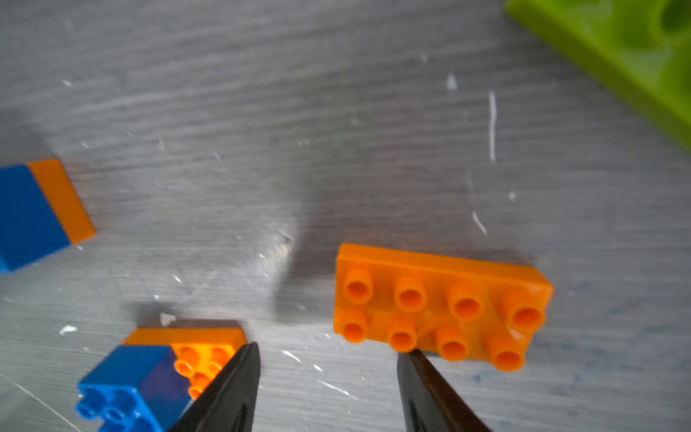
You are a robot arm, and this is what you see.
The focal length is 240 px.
Sweeping your eyes left to right across the picture, which one do you see second, the orange eight-stud lego brick @ (457, 308) or the blue brick @ (133, 389)?
Answer:
the orange eight-stud lego brick
To drag a cursor across this photo from the blue brick @ (133, 389) to the orange eight-stud lego brick @ (457, 308), which way would you move the mouse, right or left?
Answer:
right
